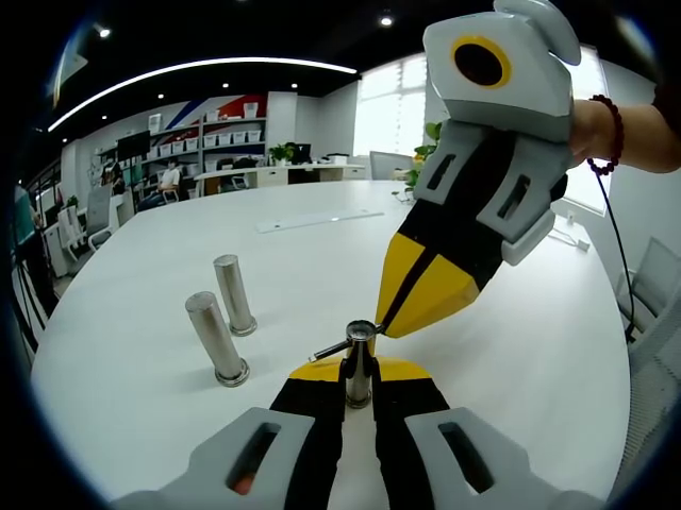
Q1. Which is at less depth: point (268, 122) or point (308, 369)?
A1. That would be point (308, 369).

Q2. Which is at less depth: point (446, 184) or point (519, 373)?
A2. That would be point (446, 184).

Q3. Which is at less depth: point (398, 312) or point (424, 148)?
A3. That would be point (398, 312).

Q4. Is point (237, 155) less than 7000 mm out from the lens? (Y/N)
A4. Y

